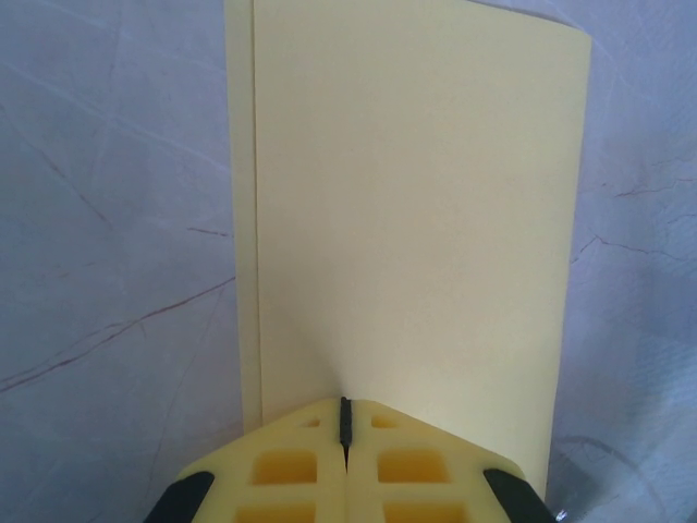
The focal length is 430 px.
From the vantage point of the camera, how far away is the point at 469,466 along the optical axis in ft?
0.207

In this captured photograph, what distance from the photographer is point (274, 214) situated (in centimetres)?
7.7

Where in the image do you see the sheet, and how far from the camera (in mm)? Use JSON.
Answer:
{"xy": [414, 218], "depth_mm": 96}

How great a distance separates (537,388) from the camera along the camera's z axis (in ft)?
0.460

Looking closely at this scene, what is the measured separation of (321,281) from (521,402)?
89 millimetres

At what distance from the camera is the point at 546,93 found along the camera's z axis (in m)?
0.113

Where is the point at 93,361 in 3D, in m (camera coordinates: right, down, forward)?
(-0.038, 0.015, 0.065)

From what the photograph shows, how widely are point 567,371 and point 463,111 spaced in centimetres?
10.4

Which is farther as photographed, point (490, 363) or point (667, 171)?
point (667, 171)

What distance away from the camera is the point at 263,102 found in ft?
0.235

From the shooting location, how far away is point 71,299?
61 mm

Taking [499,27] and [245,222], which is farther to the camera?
[499,27]

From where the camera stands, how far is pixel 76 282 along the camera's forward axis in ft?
0.201

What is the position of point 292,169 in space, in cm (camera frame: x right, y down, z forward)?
(-0.9, -1.7, 7.7)

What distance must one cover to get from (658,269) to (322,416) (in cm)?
16.9

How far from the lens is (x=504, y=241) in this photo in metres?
0.116
